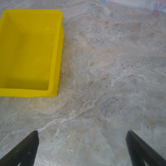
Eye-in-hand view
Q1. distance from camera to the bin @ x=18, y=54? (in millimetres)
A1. 318 mm

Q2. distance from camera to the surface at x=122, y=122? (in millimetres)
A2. 251 mm

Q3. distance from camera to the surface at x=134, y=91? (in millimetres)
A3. 276 mm

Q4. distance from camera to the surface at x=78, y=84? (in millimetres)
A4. 286 mm

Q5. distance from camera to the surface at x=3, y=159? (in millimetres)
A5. 61 mm

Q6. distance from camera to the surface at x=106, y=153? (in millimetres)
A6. 231 mm

